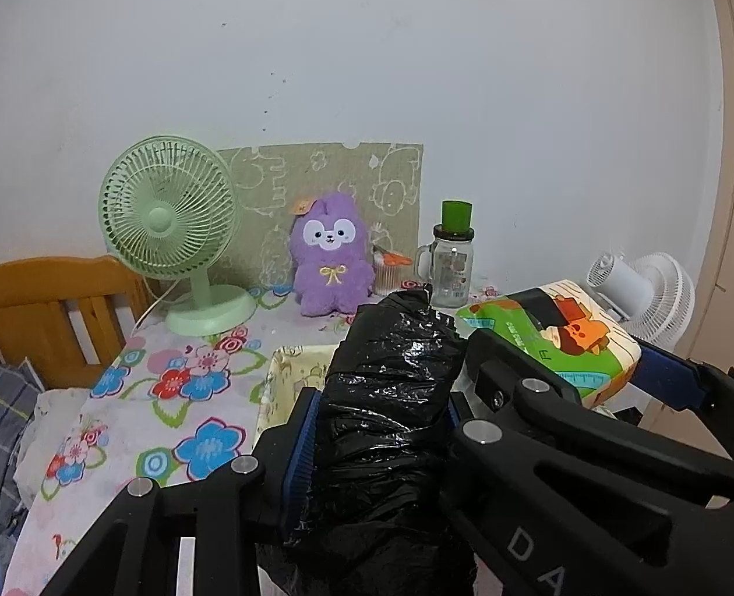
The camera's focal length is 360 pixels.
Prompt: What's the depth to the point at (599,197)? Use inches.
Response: approx. 28.7 inches

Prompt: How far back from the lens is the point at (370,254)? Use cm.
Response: approx. 70.9 centimeters

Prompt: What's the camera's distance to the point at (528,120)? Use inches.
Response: approx. 25.1 inches

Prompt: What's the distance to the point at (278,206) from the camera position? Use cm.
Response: approx. 66.2 centimeters

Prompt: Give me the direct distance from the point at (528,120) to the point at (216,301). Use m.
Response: approx. 0.723 meters

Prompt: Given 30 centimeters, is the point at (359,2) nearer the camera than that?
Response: nope

